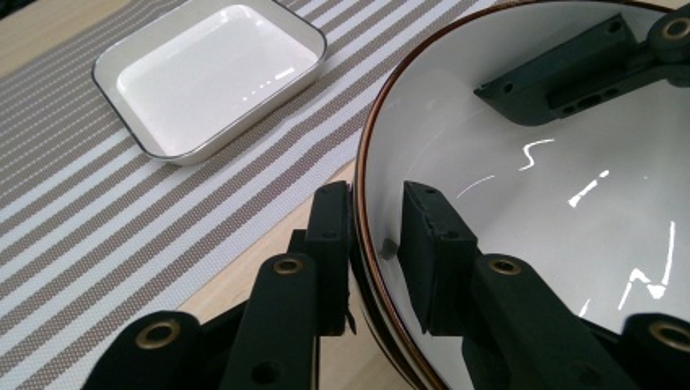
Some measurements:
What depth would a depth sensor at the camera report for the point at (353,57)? About 272mm
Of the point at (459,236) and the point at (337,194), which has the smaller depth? The point at (459,236)
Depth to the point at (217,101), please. About 267mm
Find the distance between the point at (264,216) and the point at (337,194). About 130mm
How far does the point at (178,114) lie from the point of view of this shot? About 265mm
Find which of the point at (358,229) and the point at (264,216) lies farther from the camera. The point at (264,216)
